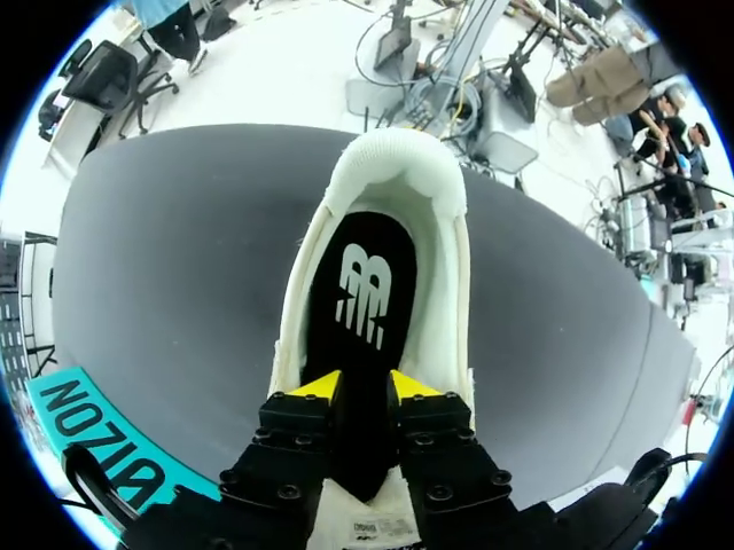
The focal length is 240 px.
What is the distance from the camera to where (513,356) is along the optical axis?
0.182 metres

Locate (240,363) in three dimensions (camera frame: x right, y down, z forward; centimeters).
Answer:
(-10.7, 6.9, 17.4)

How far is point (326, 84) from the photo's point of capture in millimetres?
958

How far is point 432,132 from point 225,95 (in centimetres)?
124.4

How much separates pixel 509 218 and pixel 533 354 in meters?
0.130

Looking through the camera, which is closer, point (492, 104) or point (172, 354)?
point (172, 354)

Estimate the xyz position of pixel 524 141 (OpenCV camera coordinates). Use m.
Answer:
(0.576, -0.514, 0.641)

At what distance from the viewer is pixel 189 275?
17.5cm

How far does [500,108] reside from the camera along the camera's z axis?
0.646 m

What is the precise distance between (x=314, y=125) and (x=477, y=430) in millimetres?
1205

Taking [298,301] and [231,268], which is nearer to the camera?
[298,301]

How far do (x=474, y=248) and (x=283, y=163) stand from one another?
17.5cm

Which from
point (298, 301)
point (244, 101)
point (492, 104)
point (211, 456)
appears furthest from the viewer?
point (244, 101)

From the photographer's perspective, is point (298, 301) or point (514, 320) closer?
point (298, 301)

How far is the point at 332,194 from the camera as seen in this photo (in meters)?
0.093

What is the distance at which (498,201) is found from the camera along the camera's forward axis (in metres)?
0.187

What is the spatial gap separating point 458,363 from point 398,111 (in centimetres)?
95.6

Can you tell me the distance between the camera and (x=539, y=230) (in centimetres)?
18.8

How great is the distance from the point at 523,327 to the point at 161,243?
35.6cm

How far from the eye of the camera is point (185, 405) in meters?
0.170

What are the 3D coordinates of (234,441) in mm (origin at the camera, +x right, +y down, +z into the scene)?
(-130, 157, 171)

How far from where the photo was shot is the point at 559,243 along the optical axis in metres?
0.189

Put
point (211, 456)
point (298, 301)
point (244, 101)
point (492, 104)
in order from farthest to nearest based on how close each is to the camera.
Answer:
point (244, 101), point (492, 104), point (211, 456), point (298, 301)
